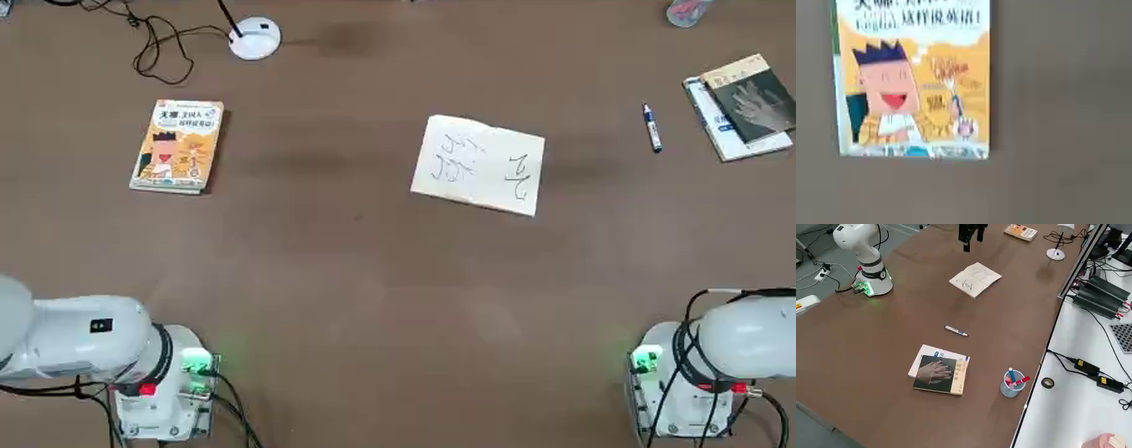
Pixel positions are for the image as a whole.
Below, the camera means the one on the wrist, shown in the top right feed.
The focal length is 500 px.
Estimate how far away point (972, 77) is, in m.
0.587
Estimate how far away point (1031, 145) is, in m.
0.628
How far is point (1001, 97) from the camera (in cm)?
61.5
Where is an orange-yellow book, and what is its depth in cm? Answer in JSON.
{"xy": [914, 60], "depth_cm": 58.8}
